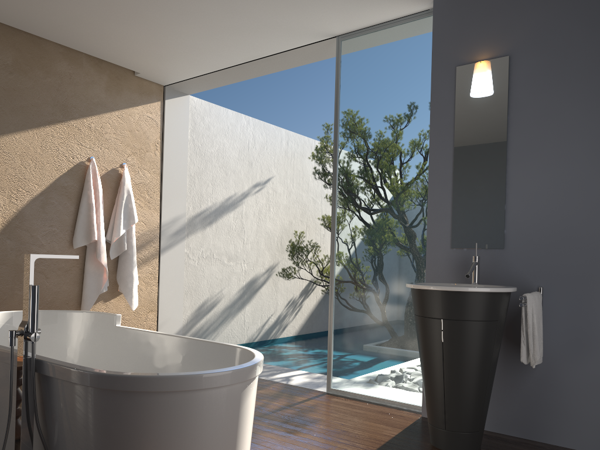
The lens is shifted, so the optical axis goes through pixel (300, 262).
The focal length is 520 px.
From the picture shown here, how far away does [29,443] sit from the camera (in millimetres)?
2214

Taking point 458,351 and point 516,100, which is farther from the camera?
point 516,100

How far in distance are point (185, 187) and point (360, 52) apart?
2671 millimetres

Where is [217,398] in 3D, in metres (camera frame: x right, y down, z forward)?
(-0.33, 0.55, 2.09)

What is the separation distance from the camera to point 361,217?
420 cm

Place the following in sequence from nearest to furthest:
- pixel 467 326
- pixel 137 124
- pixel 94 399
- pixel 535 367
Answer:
pixel 94 399
pixel 467 326
pixel 535 367
pixel 137 124

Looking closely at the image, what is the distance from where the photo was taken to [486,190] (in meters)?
3.47

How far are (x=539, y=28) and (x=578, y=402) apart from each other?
7.69ft

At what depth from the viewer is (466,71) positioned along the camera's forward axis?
3568 mm

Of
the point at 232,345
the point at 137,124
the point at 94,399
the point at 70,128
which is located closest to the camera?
the point at 94,399

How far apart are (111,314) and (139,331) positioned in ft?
1.06

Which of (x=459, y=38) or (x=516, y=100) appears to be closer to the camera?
(x=516, y=100)

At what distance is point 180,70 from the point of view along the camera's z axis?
5.24 meters

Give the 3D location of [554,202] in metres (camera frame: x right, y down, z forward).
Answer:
(1.58, -0.37, 3.23)

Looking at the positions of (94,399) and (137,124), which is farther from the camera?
(137,124)

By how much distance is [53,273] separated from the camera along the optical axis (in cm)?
479

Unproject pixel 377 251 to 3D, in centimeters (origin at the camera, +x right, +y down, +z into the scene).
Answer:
(61, -9, 411)

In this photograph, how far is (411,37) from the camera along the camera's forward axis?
3960mm

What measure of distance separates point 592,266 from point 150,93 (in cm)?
458

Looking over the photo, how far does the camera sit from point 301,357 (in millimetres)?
6252

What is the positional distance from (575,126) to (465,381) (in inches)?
66.5

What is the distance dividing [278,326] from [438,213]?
13.6 ft

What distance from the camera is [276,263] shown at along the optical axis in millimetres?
7356
